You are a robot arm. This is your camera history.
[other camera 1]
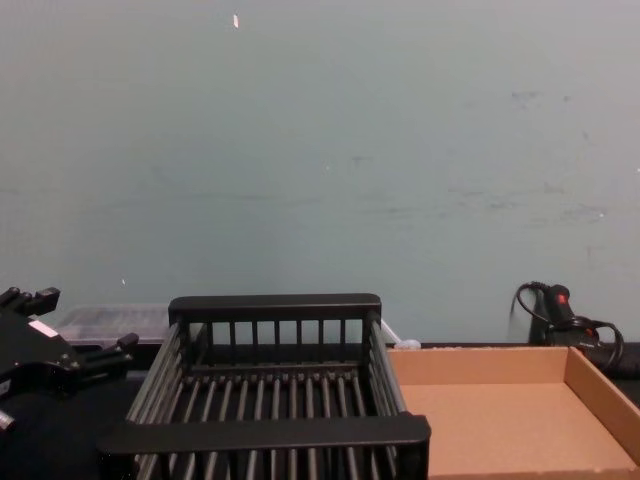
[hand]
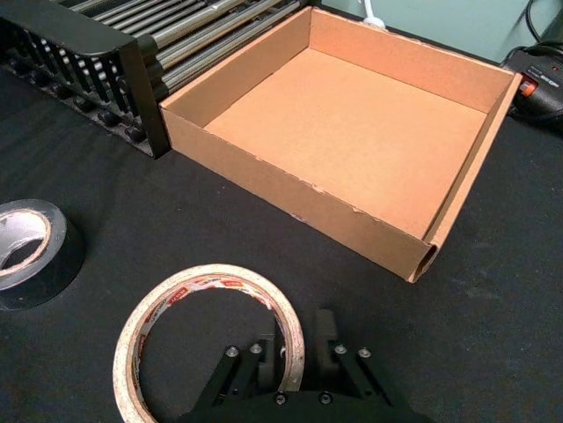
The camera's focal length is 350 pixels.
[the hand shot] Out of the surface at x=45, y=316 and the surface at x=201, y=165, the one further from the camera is the surface at x=201, y=165.
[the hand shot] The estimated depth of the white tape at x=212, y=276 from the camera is 196 mm.
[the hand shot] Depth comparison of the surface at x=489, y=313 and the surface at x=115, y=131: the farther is the surface at x=115, y=131.
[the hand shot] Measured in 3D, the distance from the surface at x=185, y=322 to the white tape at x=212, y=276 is 29 mm.
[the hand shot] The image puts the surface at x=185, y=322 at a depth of 187 mm.
